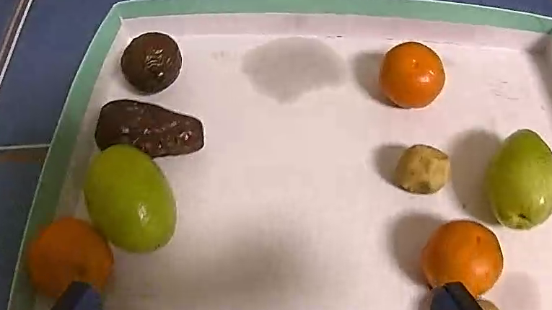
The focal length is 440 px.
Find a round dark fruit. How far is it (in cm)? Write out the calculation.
Pixel: (151, 62)
Edges: (129, 85), (174, 40)
Size in the image = sqrt((174 - 129)^2 + (85 - 40)^2) = 64 px
Physical size: about 3.5 cm
Depth = focal length * physical size / size in the image = 440 * 3.5 / 64 = 24.1 cm
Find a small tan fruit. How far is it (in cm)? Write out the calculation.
Pixel: (421, 169)
Edges: (415, 193), (431, 146)
Size in the image = sqrt((431 - 415)^2 + (193 - 146)^2) = 50 px
Physical size: about 2.3 cm
Depth = focal length * physical size / size in the image = 440 * 2.3 / 50 = 20.2 cm
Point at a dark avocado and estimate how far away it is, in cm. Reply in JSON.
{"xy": [151, 127], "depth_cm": 21.3}
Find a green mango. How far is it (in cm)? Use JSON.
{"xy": [522, 179], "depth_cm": 17.3}
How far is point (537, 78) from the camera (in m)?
0.243
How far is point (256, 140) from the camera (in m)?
0.231
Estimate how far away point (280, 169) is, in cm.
22.2
